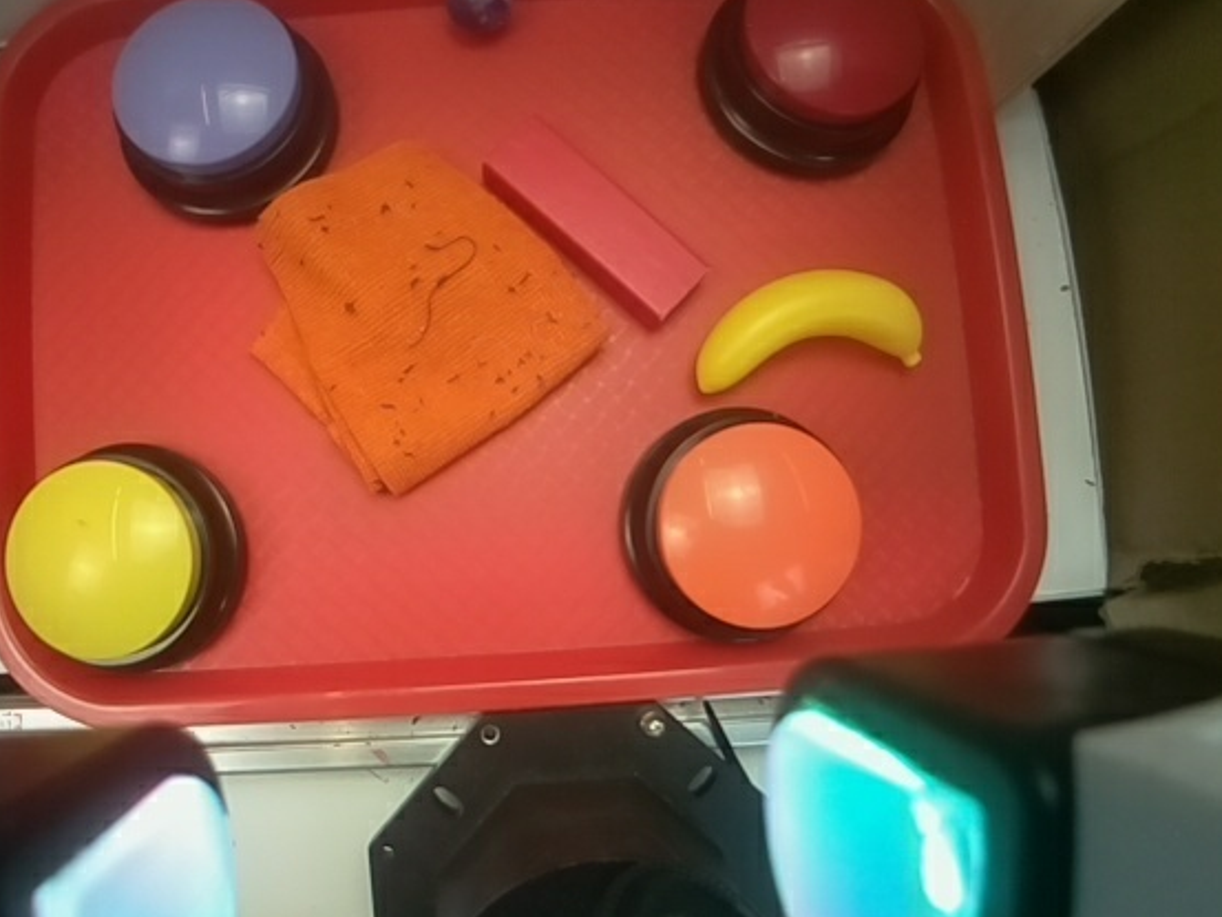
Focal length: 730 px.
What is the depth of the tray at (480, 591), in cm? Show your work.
Real size ≈ 26.4 cm
Edges: (488, 43), (518, 707)
Apparent size = √((518 - 488)² + (707 - 43)²) = 665 px
Distance from the camera = focal length × real size / apparent size = 730 × 26.4 / 665 = 29.0 cm
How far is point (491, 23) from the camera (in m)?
0.281
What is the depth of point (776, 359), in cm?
28.4
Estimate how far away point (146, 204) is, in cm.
28.3
